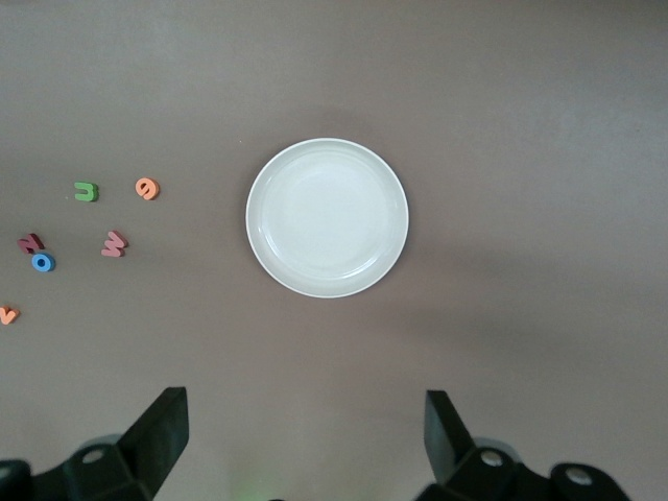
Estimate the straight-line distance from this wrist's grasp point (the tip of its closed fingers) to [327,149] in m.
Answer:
0.363

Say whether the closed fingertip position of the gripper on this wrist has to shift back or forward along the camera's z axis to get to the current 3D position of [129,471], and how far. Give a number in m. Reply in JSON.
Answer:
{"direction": "back", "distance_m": 0.055}

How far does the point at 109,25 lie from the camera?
0.462 m

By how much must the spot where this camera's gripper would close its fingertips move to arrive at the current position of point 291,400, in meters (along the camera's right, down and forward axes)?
(-0.055, 0.157, 0.425)

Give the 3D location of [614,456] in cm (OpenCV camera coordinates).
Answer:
(41.4, 30.5, 59.7)

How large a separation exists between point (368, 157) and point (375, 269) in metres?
0.141

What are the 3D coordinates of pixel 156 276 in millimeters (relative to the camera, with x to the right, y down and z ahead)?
(-244, 32, 543)

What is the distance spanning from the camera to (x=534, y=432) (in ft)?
1.943

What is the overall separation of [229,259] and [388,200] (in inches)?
8.73

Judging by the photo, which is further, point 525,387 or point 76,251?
point 525,387

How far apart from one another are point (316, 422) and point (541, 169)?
46.4 cm

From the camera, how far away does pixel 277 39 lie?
0.462 metres

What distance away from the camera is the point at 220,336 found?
1.853 feet

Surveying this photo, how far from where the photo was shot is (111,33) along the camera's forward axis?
46.4 centimetres

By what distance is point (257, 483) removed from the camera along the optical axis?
631 mm

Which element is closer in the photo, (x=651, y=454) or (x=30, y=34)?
(x=30, y=34)

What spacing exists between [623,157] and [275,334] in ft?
1.635

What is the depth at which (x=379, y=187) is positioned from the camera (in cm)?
49.2

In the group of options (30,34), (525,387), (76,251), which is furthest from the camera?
(525,387)

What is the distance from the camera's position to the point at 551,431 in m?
0.591

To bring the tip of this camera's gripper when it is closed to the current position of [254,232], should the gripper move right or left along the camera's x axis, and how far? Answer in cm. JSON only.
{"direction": "left", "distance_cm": 9.2}

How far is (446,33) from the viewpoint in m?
0.456

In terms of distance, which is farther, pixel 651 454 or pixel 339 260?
pixel 651 454

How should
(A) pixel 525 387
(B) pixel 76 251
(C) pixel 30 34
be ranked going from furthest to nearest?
(A) pixel 525 387 → (B) pixel 76 251 → (C) pixel 30 34

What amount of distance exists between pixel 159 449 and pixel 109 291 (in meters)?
0.497

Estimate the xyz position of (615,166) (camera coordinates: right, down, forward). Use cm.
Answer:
(34.2, -10.5, 49.1)
